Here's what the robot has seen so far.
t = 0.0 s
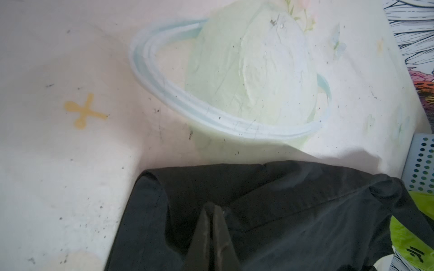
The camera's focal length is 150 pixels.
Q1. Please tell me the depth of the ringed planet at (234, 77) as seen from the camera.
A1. roughly 6.2 in

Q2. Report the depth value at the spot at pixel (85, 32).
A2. roughly 4.0 in

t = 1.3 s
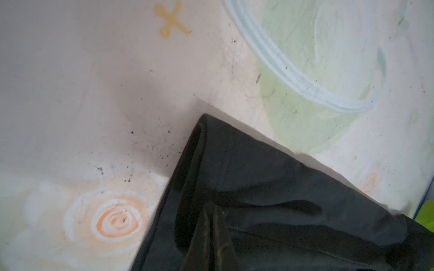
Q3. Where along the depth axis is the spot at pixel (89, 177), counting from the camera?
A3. roughly 3.8 in

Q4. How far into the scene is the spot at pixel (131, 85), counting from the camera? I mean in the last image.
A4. roughly 3.8 in

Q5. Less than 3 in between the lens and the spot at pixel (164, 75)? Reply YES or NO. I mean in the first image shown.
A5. NO

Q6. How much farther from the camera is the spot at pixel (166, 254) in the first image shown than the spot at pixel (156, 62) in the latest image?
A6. 1.6 in

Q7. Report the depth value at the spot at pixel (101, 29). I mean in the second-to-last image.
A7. roughly 4.1 in

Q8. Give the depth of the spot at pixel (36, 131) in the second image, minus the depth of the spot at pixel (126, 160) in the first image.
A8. -1.5 in

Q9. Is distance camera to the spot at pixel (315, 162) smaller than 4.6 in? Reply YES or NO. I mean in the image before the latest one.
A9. NO

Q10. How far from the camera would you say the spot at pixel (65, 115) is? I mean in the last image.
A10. roughly 3.4 in

